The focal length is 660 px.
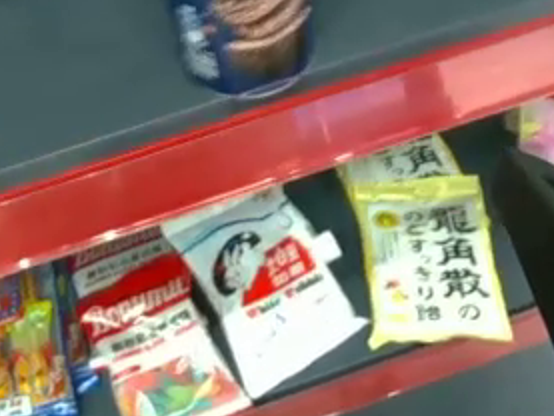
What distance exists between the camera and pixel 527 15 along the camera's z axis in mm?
329

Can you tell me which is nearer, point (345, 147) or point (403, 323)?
point (345, 147)

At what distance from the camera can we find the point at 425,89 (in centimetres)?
32.7

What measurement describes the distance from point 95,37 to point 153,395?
0.404m

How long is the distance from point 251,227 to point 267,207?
30 mm

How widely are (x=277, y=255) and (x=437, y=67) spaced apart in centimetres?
38.8

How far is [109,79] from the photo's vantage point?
32.1 centimetres

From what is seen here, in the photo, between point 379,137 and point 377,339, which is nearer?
point 379,137

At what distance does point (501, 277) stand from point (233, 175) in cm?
47.6

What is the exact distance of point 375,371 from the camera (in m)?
0.666

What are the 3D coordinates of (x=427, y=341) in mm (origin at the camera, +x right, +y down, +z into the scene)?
(141, 128, 657)

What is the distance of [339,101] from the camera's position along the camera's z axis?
1.043 ft

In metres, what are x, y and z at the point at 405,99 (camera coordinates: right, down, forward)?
(0.060, -0.052, 0.327)

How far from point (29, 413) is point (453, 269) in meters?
0.444

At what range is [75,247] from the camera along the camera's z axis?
307 millimetres

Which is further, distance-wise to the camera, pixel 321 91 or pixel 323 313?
pixel 323 313

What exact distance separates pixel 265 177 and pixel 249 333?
14.42 inches

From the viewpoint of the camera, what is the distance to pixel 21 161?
0.959 feet

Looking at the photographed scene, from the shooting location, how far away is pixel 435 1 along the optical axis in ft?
1.090

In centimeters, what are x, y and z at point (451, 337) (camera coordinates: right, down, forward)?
(16.3, 12.5, 65.9)

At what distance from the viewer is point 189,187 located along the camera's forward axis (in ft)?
1.023
